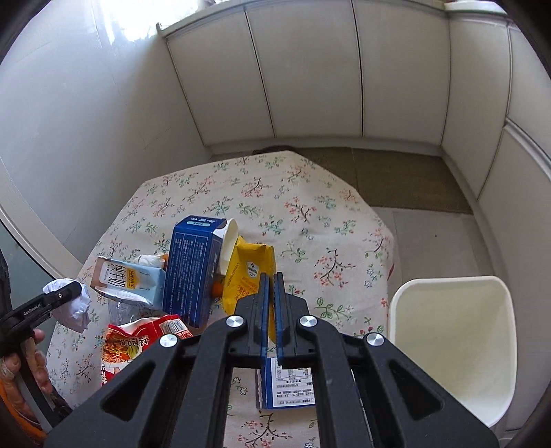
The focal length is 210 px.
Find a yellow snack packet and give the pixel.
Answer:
[246, 276]

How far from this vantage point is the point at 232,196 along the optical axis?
38.0 centimetres

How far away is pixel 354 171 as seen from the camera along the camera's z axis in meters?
0.781

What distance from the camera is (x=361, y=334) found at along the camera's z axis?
0.632ft

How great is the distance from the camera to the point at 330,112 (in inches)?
30.05

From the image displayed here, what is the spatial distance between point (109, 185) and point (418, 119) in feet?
3.955

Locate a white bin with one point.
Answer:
[455, 348]

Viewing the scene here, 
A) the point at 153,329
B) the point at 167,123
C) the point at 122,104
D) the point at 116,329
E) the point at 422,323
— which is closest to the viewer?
the point at 116,329

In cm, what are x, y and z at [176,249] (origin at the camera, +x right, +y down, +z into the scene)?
(-10.8, 2.4, 22.5)

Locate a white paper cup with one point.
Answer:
[230, 243]

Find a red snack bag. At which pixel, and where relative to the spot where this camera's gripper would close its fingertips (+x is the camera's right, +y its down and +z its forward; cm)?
(138,341), offset (-14.4, 8.5, 4.1)

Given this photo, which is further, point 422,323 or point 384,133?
point 384,133

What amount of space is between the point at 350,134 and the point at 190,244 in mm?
853

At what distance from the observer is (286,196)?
0.358 meters

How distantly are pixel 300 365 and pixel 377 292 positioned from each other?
0.194 metres

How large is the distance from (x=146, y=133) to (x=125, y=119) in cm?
12.0

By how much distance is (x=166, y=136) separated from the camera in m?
0.772

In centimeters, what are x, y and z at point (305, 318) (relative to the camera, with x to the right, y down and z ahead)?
(1.4, 3.6, 7.8)

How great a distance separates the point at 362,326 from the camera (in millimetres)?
198

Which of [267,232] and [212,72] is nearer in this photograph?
[267,232]

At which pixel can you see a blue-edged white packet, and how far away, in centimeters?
(289, 383), 16.2 centimeters

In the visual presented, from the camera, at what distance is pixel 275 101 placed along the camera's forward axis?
78.3 cm
